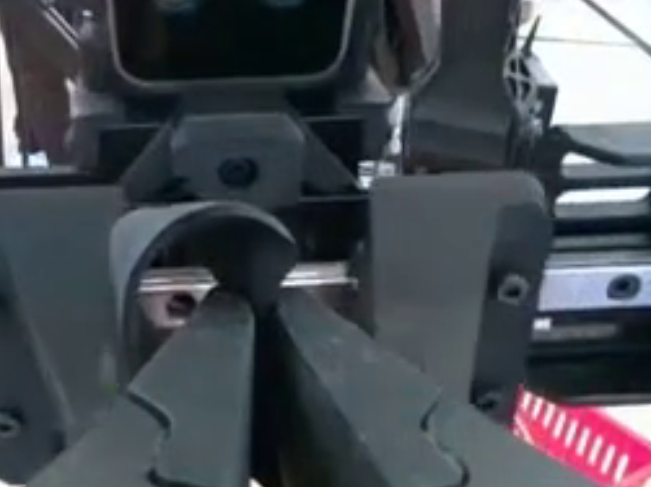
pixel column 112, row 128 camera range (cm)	15.1
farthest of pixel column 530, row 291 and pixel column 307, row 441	pixel column 530, row 291
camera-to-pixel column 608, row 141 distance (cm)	15.7
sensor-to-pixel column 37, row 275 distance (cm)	13.0
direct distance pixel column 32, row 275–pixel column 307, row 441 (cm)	6.2
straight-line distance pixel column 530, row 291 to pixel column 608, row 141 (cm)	3.2
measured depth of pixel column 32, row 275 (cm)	13.0
